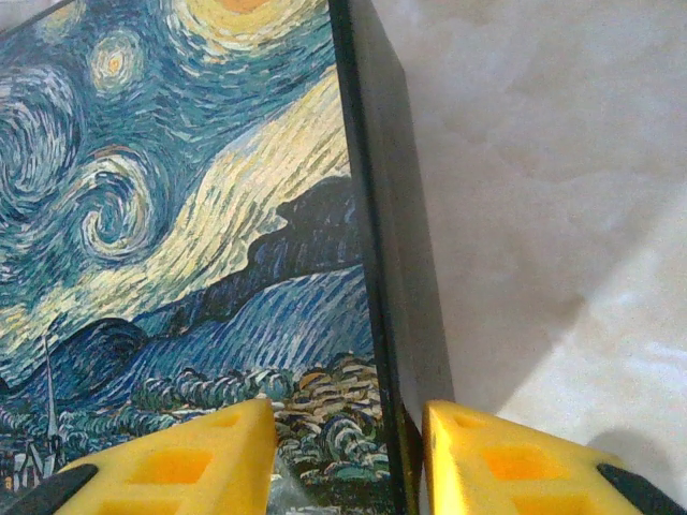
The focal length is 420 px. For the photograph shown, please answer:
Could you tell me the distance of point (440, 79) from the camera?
175 millimetres

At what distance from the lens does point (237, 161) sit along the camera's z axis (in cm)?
10.5

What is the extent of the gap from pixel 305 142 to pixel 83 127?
76mm

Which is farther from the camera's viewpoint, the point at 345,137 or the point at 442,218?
the point at 442,218

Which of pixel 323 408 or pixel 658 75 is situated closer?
pixel 323 408

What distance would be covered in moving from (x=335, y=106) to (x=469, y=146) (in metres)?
0.089

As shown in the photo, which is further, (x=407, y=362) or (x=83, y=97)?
(x=83, y=97)

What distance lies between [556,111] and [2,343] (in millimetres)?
206

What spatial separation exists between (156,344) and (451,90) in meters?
0.146

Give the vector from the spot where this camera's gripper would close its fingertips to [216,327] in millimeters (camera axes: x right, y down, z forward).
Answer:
(-32, -19, 11)

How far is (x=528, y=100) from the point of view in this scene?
0.162m

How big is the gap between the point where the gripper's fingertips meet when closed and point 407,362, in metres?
0.019

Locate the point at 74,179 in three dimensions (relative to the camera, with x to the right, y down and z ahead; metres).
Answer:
(-0.081, -0.025, 0.126)

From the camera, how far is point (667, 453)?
0.136m

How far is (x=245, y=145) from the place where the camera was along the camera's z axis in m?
0.105

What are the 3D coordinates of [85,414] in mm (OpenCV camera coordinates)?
(-72, 43, 117)

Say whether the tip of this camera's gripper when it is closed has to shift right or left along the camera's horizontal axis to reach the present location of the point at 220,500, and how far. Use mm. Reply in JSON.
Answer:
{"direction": "left", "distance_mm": 18}

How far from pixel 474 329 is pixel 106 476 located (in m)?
0.132

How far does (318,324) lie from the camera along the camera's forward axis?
0.309ft

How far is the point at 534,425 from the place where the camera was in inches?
5.96

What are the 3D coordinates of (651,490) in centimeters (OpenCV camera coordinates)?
(4.3, 3.2, 5.8)

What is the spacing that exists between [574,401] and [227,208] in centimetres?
13.4

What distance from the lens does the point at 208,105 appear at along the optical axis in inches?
4.33

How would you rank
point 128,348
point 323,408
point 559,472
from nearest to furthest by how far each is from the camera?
point 559,472 → point 323,408 → point 128,348

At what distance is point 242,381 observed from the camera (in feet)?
0.329

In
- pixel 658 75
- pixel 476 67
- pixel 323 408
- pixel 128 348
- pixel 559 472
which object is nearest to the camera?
pixel 559 472

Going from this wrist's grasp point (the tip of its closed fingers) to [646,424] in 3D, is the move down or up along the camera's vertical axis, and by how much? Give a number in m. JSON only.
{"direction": "down", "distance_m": 0.019}
